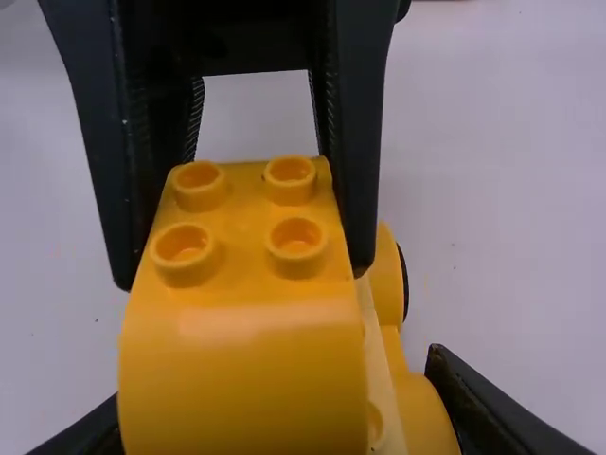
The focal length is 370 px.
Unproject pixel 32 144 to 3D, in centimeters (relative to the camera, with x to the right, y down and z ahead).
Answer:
(-14.0, -4.5, 19.0)

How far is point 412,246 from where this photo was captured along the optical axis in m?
0.141

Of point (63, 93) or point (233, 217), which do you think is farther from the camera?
point (63, 93)

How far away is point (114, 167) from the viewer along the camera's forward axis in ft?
0.201

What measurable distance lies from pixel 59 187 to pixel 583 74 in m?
0.319

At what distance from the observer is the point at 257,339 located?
0.049m

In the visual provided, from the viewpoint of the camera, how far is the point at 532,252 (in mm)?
139

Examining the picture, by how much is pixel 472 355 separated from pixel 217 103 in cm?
18.6

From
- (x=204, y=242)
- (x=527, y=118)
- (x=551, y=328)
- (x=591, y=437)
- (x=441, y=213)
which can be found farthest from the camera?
(x=527, y=118)

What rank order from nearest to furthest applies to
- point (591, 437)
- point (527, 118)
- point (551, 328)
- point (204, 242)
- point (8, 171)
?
point (204, 242), point (591, 437), point (551, 328), point (8, 171), point (527, 118)

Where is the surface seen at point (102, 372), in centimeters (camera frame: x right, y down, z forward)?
(-5.9, 4.1, 10.8)

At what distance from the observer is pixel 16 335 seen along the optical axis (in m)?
0.116

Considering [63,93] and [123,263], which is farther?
[63,93]

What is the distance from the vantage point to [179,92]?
10.2cm

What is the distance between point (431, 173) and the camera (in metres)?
0.172

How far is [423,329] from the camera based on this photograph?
0.117m

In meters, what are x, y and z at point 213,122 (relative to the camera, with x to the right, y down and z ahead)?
(-0.050, -0.060, 0.203)

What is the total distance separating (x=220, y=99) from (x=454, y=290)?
0.171m

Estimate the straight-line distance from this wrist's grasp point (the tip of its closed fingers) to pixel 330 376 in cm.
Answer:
4.8

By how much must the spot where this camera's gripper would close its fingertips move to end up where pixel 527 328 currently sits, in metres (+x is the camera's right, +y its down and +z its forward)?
(0.070, -0.004, 0.022)

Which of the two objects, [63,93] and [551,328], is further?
[63,93]

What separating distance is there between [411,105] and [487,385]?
180 millimetres

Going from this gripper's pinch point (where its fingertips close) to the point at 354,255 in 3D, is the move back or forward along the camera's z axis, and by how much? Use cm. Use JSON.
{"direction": "back", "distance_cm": 2.8}

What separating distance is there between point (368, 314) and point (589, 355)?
8.2 cm

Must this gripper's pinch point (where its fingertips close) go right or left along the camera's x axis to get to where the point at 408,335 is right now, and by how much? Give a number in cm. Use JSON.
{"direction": "right", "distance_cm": 3.2}

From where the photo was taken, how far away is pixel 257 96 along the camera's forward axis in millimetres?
223

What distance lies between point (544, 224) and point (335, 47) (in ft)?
0.426
